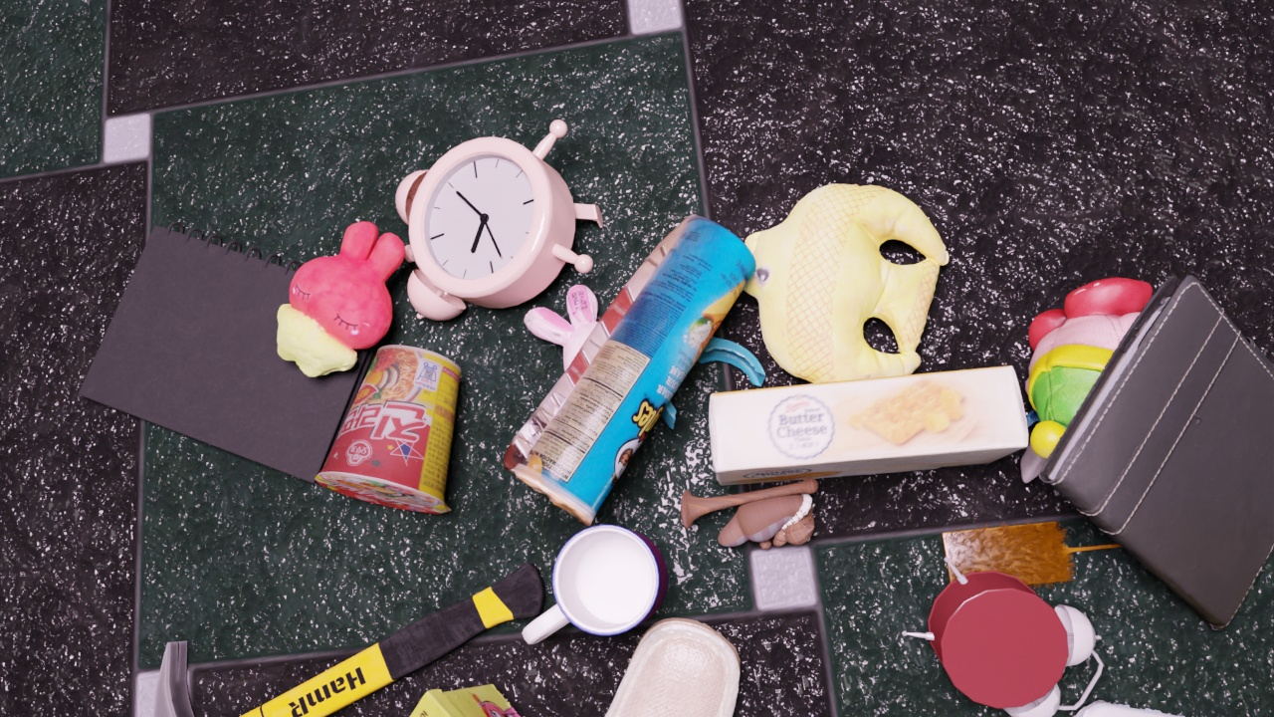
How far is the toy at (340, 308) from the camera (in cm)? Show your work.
Edge pixels: (377, 227), (301, 372)
True size ~ 13.1 cm
Apparent size = sqrt((377 - 301)**2 + (372 - 227)**2) = 164 px
Focal length ~ 910 px
Distance from the camera = focal length * true size / apparent size = 910 * 13.1 / 164 = 72.7 cm
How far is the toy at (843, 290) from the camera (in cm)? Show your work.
Edge pixels: (748, 249), (946, 249)
True size ~ 15.2 cm
Apparent size = 946 - 748 = 198 px
Distance from the camera = focal length * true size / apparent size = 910 * 15.2 / 198 = 69.9 cm
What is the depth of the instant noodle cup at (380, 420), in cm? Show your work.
Edge pixels: (389, 345), (389, 507)
True size ~ 12.5 cm
Apparent size = 507 - 345 = 162 px
Distance from the camera = focal length * true size / apparent size = 910 * 12.5 / 162 = 70.2 cm
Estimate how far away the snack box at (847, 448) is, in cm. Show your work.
Edge pixels: (710, 442), (1025, 411)
True size ~ 22.7 cm
Apparent size = sqrt((1025 - 710)**2 + (442 - 411)**2) = 317 px
Distance from the camera = focal length * true size / apparent size = 910 * 22.7 / 317 = 65.2 cm
